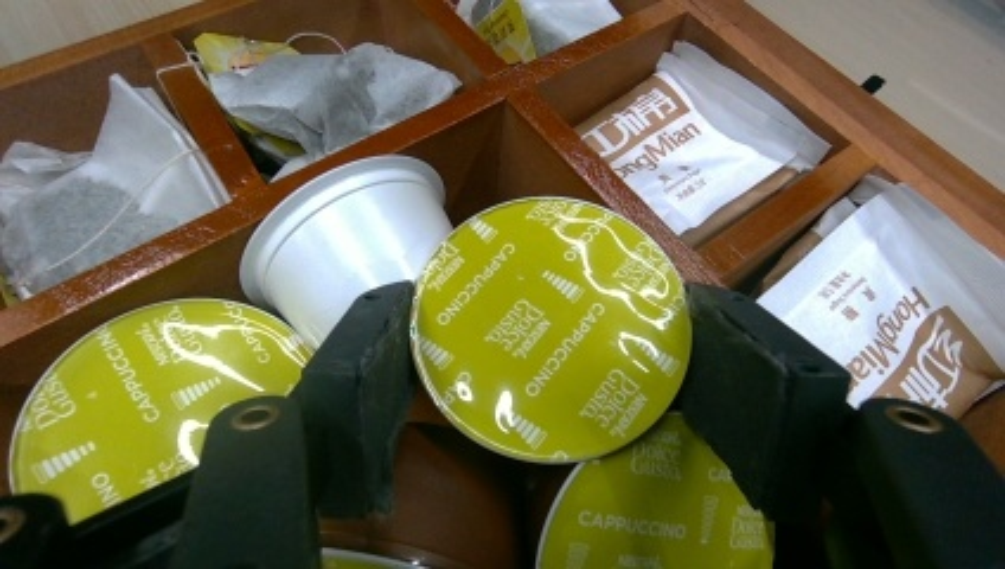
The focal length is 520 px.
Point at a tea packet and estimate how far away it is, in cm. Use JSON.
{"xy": [887, 297], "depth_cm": 11.7}
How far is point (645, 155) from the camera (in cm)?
13.9
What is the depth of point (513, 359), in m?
0.084
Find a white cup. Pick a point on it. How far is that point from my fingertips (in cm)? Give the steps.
Where the fingertips would meet: at (541, 324), depth ≈ 11.2 cm
White cup: at (347, 240), depth ≈ 10.6 cm
Ahead = object depth - fingertip depth = 10.6 - 11.2 = -0.6 cm
Right of the fingertips ≈ -4.1 cm
Down from the fingertips ≈ -1.8 cm
Straight-line distance = √(ahead² + right² + down²) = √((-0.6)² + (-4.1)² + (-1.8)²) = 4.5 cm
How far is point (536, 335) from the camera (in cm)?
8.5
